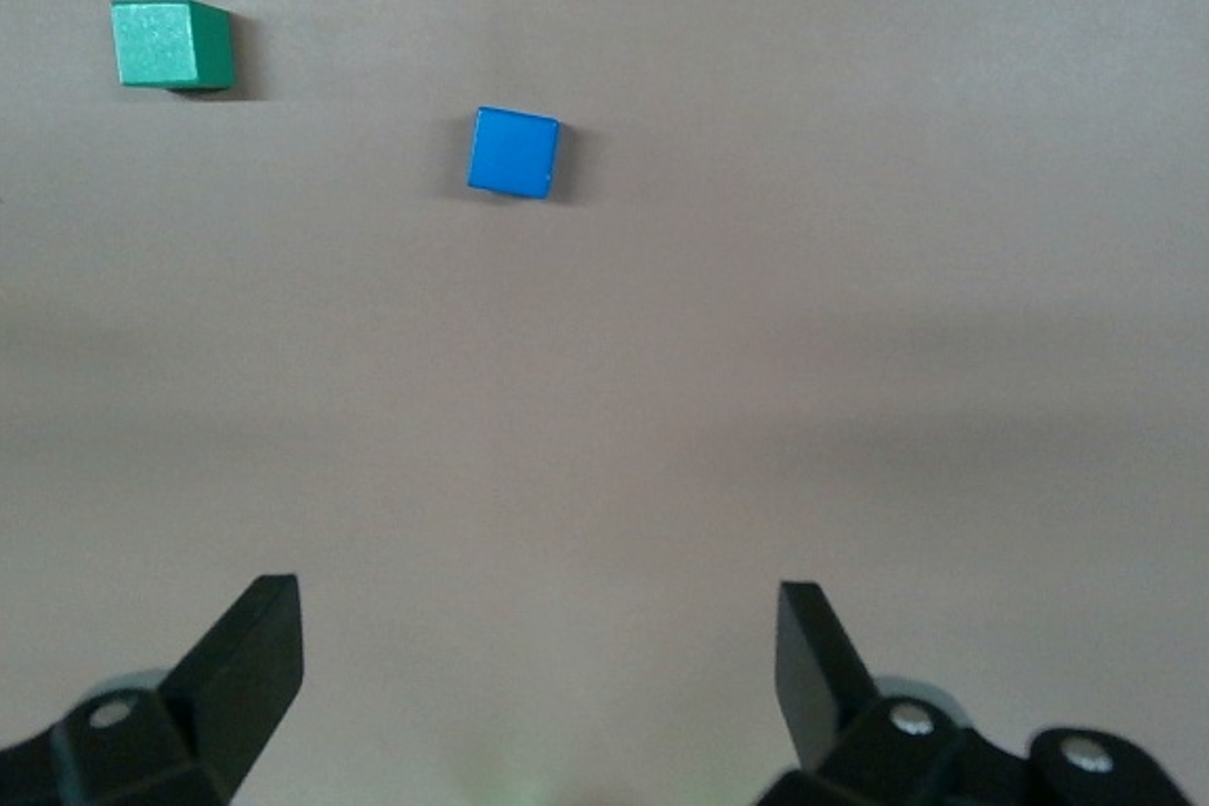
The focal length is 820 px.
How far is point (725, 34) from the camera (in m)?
0.530
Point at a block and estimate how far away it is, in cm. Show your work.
Position in the image: (173, 45)
Opposite edges: (173, 1), (173, 89)
Apparent span = 89 - 1 = 88 px
Actual span ~ 5.2 cm
Distance = focal length * actual span / apparent span = 820 * 5.2 / 88 = 48.5 cm
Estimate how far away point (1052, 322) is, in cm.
56.5
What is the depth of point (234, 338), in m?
0.572
